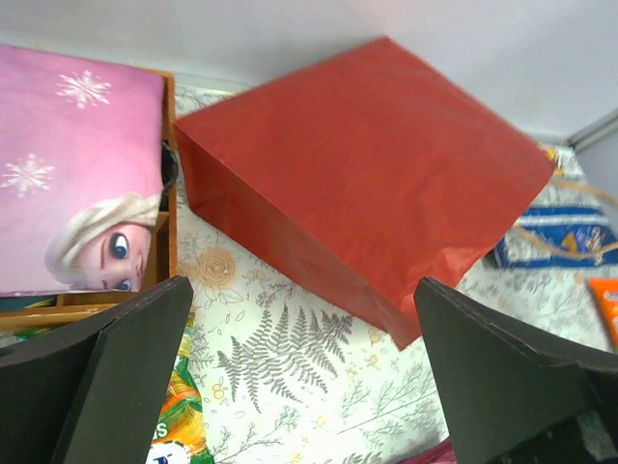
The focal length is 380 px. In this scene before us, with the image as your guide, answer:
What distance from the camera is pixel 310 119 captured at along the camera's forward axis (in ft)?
1.123

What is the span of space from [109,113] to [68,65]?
6.0cm

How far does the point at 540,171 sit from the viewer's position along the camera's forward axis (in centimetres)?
35.9

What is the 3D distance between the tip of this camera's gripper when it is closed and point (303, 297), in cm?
27.3

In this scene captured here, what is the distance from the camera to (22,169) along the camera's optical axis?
0.906ft

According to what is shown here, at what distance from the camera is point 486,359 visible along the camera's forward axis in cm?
9.2

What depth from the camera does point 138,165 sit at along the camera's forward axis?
1.034 feet

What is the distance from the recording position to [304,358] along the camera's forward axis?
1.284ft

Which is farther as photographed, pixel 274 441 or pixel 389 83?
pixel 389 83

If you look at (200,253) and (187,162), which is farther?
(200,253)

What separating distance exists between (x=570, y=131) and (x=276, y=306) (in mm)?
755

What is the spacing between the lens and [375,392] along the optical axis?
404 mm

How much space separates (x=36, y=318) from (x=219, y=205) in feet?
0.543

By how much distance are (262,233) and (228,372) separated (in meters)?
0.144

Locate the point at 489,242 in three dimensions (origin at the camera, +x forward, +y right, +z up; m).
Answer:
(0.282, 0.134, -0.004)

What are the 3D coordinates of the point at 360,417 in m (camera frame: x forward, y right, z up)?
(0.389, 0.052, -0.187)

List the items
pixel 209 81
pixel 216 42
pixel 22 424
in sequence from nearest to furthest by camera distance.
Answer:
pixel 22 424
pixel 216 42
pixel 209 81

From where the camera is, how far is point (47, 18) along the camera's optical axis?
388 mm

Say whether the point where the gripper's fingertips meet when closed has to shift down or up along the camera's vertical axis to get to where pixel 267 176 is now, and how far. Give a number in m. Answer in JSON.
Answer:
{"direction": "up", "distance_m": 0.065}

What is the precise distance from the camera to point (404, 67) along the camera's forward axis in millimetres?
441

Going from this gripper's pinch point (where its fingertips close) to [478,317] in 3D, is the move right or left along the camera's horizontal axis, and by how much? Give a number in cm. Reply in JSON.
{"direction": "right", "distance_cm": 4.8}

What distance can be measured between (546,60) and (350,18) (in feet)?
1.100

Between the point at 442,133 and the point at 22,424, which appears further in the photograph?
the point at 442,133

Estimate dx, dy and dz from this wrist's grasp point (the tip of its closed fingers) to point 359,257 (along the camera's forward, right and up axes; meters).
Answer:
(0.105, 0.037, 0.005)

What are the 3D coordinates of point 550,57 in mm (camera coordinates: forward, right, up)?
(562, 364, 273)

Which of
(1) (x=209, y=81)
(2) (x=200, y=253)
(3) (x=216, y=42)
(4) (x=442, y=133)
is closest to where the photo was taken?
(4) (x=442, y=133)

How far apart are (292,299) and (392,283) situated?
0.603 ft
